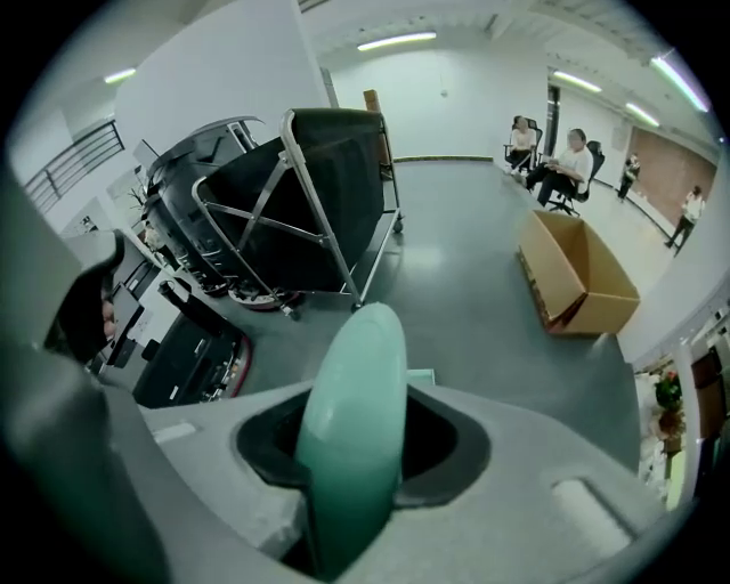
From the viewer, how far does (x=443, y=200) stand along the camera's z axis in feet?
4.968

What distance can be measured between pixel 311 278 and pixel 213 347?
0.587m

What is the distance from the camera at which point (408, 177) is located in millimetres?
2170

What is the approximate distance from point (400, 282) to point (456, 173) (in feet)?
7.509

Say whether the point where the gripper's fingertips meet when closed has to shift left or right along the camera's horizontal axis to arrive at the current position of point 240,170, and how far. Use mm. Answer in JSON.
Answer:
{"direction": "left", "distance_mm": 349}

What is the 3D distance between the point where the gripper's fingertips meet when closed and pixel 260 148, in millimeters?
516

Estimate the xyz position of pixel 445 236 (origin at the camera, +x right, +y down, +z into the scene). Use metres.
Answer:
(0.562, -0.403, 1.133)

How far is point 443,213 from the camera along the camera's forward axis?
1.346m

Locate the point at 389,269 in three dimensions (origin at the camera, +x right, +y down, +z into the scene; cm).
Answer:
(14.0, -14.2, 103.0)

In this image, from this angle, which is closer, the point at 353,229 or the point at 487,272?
the point at 353,229

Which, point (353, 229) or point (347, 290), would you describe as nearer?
point (353, 229)

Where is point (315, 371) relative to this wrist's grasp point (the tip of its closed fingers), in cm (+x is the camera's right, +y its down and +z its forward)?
(-22.7, 30.6, 63.1)

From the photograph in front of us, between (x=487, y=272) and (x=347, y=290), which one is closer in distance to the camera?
(x=347, y=290)

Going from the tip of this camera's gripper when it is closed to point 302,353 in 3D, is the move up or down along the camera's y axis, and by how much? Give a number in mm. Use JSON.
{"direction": "down", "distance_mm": 247}

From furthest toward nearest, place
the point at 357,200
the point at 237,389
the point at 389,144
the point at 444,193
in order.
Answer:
the point at 444,193
the point at 389,144
the point at 237,389
the point at 357,200

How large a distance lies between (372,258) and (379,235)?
8.97 inches

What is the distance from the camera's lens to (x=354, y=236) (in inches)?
25.16

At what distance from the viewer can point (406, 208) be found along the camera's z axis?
151.9cm

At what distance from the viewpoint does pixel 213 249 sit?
72.2 centimetres

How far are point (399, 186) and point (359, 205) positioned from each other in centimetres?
170.4

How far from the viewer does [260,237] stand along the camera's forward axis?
0.533m

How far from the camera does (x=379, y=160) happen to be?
75.7 cm

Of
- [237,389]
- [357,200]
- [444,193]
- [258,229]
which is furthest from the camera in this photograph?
[444,193]

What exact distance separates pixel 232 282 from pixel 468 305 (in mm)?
1386

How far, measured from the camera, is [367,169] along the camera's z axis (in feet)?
2.132

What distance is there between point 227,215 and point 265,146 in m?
0.322

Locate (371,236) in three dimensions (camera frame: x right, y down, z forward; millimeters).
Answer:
(25, -282, 835)
